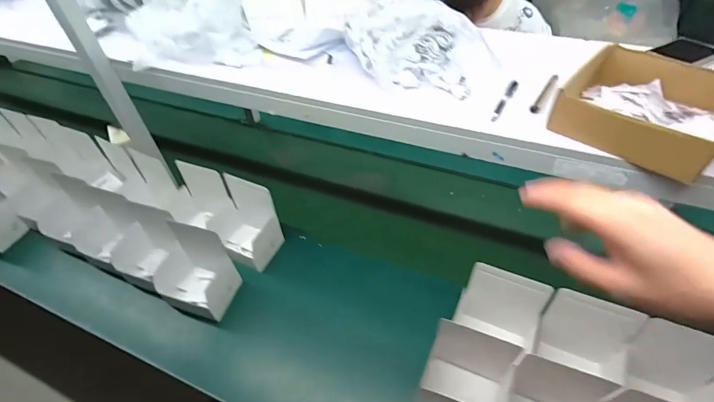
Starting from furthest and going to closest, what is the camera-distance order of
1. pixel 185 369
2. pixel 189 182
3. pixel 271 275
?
pixel 189 182, pixel 271 275, pixel 185 369

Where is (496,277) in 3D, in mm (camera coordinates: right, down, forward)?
(276, 152, 740)

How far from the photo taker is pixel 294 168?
1373 mm

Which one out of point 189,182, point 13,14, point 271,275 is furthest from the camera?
point 13,14

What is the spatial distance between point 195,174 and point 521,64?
872 millimetres

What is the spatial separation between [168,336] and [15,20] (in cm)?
117.7

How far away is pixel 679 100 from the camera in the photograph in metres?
0.619

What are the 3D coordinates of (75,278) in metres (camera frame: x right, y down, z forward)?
(-0.750, 0.206, 0.996)

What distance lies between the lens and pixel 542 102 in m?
0.647

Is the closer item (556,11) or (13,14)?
(13,14)

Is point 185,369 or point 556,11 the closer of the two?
point 185,369

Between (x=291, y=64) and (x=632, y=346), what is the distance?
85.2 cm

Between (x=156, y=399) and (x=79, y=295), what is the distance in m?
0.332

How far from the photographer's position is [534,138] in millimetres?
598

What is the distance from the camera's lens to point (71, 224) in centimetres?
100.6

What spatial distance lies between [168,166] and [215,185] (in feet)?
0.442

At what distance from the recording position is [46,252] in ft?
3.389

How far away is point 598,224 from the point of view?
0.969 ft

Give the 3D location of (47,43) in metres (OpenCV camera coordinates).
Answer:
(-1.080, -0.550, 1.306)

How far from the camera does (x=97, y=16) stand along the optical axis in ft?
3.350

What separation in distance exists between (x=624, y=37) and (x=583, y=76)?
1.959m

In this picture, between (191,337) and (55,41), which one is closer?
(191,337)

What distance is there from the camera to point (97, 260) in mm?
983
